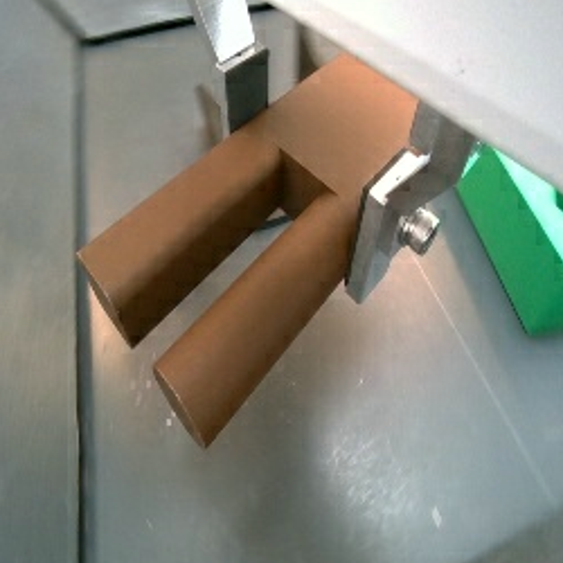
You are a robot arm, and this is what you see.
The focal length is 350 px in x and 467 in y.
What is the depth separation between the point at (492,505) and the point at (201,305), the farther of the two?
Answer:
6.1 cm
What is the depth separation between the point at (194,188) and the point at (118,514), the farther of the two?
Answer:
5.3 cm
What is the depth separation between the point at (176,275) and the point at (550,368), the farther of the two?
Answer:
10.3 cm
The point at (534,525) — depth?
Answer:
19.1 cm
